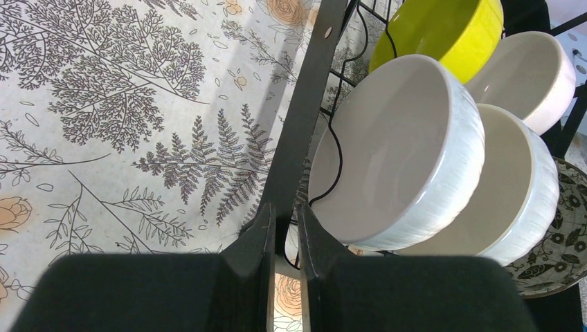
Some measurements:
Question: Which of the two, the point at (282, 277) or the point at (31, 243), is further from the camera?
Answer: the point at (282, 277)

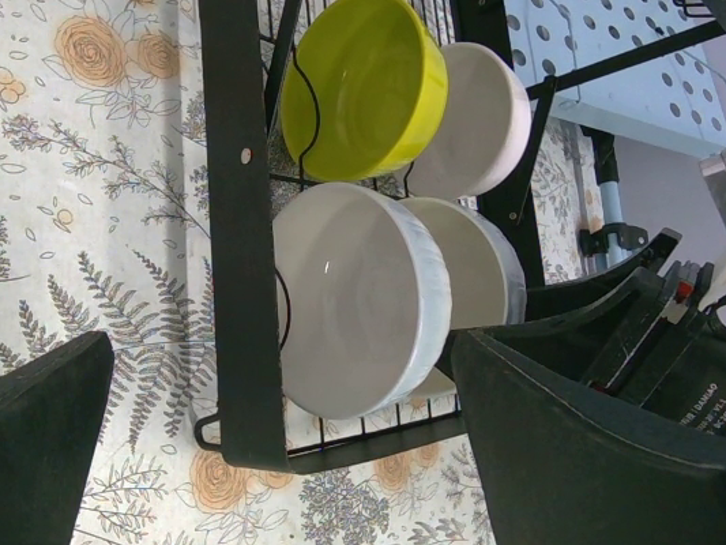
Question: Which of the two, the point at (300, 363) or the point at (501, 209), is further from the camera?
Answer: the point at (501, 209)

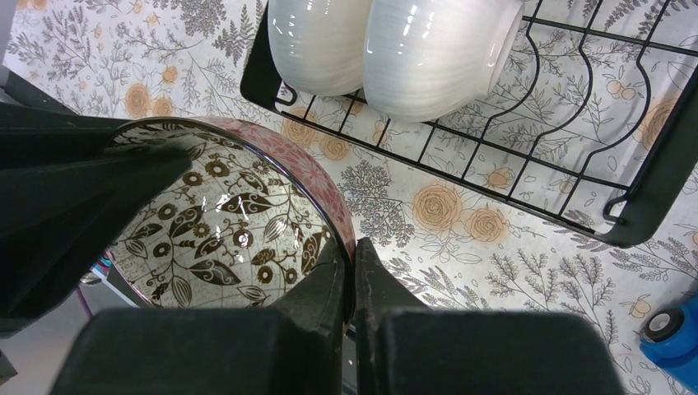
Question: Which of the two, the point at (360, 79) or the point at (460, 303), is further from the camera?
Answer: the point at (460, 303)

